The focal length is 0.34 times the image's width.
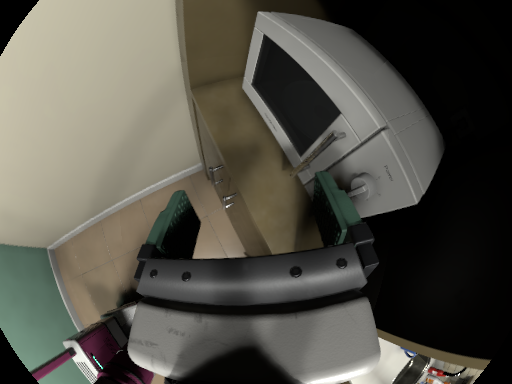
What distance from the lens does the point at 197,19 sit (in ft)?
0.79

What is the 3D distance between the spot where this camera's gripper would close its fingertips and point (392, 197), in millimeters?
212

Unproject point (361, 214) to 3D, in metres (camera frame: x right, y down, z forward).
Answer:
(0.189, 0.040, 0.272)

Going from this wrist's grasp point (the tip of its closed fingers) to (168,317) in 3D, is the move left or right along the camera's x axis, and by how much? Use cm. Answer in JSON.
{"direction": "left", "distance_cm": 2.8}

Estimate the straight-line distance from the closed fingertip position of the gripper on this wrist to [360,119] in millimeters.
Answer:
196

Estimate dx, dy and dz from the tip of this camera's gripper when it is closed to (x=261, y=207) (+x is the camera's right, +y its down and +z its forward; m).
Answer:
(0.016, 0.029, 0.267)

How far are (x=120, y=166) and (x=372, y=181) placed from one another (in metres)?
1.04

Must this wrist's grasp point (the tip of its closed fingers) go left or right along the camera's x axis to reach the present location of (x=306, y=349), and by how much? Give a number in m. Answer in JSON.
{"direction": "right", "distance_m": 0.019}

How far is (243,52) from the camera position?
1.321 feet

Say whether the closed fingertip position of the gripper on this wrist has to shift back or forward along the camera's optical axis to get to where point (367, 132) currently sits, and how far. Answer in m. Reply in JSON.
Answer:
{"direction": "forward", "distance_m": 0.067}

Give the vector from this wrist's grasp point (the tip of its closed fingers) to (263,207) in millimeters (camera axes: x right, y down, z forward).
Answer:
(21, 29, 267)

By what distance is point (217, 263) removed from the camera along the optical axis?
0.07 metres

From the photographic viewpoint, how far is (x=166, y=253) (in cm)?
8.8

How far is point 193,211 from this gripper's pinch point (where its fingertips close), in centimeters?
4.8

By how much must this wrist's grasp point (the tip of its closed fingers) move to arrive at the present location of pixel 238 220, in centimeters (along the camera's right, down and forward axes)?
(-6.8, 11.1, 57.7)

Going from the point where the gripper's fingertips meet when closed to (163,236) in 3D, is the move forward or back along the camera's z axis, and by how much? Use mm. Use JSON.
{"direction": "back", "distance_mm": 42}

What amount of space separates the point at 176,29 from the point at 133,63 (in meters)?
0.16

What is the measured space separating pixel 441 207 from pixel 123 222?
5.493 ft

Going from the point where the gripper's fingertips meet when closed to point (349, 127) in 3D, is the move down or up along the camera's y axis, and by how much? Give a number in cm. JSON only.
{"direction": "up", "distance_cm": 10.3}

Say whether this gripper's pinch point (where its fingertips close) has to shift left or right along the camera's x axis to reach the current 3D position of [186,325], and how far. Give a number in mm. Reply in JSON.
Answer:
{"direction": "left", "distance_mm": 20}
